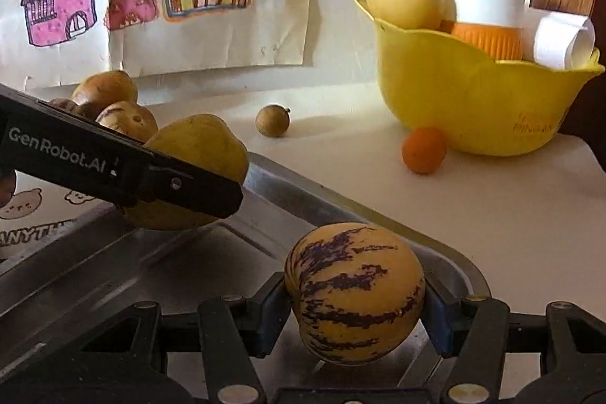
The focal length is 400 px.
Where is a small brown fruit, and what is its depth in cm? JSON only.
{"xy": [271, 119], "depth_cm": 29.7}
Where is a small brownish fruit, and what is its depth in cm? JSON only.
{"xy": [105, 88], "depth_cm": 25.9}
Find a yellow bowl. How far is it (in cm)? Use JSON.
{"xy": [491, 107], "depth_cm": 25.6}
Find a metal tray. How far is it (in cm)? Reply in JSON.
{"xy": [47, 295], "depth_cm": 15.3}
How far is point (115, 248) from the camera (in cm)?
18.9
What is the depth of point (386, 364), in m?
0.16
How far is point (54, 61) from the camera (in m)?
0.26
